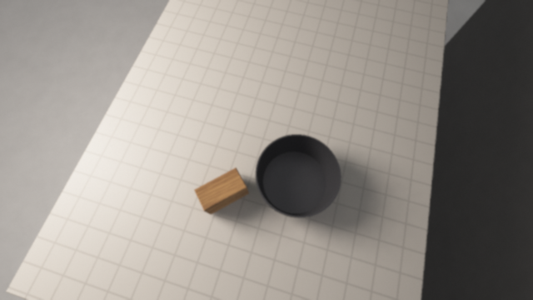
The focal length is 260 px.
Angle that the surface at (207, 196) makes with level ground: 0 deg
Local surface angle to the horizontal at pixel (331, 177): 77 deg
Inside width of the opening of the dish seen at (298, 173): 4 inches
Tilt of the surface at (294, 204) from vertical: 90 deg
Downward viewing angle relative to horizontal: 70 deg
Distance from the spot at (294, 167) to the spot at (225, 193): 5 inches
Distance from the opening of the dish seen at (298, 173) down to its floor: 2 inches
